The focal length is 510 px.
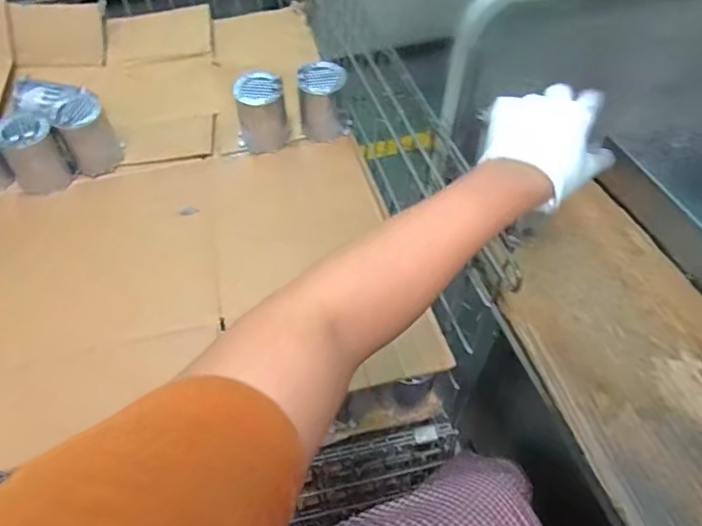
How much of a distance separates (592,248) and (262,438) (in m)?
0.49

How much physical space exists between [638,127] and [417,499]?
0.57 metres

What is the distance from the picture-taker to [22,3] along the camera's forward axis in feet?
3.28

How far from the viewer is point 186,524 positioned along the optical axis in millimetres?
165

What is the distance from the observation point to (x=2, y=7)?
98.8 centimetres

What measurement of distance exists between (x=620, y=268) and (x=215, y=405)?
0.50 meters

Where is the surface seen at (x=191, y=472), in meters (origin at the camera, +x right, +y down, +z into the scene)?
(-0.058, 0.076, 0.181)

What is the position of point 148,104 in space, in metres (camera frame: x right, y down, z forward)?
(-0.410, -0.321, 1.003)

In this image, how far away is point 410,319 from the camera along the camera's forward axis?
14.03 inches

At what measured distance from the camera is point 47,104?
0.89m

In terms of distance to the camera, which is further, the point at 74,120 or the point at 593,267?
the point at 74,120

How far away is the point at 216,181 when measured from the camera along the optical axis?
2.894 feet

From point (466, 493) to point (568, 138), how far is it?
409 millimetres

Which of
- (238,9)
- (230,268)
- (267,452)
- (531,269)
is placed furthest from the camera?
(238,9)

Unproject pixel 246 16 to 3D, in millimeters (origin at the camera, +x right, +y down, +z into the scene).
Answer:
(-238, -558, 1132)

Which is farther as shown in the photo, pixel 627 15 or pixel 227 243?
pixel 227 243

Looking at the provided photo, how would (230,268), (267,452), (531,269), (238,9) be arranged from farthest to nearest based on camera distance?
(238,9), (230,268), (531,269), (267,452)

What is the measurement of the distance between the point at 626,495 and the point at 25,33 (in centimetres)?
127.5

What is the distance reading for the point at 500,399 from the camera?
3.097 ft

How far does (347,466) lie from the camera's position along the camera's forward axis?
2.614ft

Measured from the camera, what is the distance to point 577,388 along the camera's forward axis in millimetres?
471

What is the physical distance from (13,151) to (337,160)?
0.53 m

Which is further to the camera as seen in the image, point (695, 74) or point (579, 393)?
point (695, 74)
